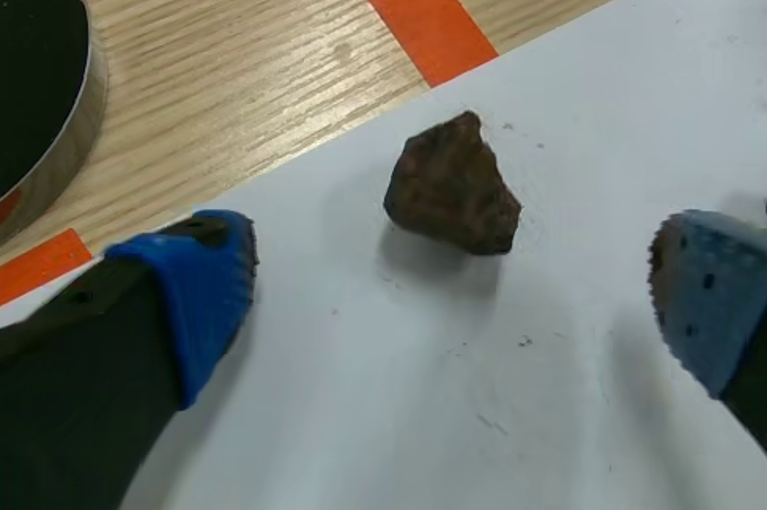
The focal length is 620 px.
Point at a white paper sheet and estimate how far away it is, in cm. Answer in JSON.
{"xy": [427, 425], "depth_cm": 11.8}
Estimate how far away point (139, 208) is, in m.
0.12
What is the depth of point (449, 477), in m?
0.12
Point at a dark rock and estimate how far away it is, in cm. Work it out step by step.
Position in the image: (448, 192)
Endpoints: (418, 134), (474, 253)
Size in the image = √((474 − 418)² + (253 − 134)²) = 132 px
Real size ≈ 2.6 cm
Depth = focal length × real size ÷ size in the image = 620 × 2.6 ÷ 132 = 12.2 cm
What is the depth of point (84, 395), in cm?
7.7
